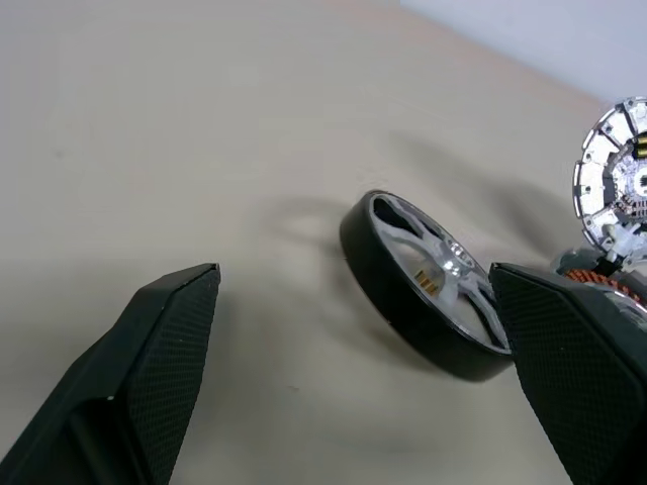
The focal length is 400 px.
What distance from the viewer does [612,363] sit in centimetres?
6.1

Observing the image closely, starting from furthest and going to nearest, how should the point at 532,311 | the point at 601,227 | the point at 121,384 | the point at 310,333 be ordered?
the point at 601,227 > the point at 310,333 > the point at 532,311 > the point at 121,384

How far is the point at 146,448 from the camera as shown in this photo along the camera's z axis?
0.063 m

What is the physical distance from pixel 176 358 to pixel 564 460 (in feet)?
0.241

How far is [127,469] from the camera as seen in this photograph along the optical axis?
2.43 inches

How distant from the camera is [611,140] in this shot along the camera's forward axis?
0.212 m

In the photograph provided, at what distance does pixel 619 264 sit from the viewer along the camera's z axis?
8.56 inches

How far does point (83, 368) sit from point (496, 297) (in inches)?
3.53

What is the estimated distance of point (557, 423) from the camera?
0.246 ft

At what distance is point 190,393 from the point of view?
0.267ft

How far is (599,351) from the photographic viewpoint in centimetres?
6.3

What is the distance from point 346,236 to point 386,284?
24 mm

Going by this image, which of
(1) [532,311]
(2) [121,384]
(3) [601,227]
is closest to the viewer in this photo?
(2) [121,384]

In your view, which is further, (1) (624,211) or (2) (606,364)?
(1) (624,211)

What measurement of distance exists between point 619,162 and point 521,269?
17.4 cm

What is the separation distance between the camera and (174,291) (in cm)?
7.7

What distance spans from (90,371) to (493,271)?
0.295 feet

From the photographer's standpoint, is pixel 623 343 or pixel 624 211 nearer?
pixel 623 343

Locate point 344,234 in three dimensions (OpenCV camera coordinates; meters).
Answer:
(0.007, -0.004, 0.144)

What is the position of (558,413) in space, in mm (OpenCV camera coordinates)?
(44, 31, 74)

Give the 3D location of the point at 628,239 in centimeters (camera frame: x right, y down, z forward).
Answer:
(16.5, -0.3, 21.7)

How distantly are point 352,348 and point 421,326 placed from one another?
0.099 feet
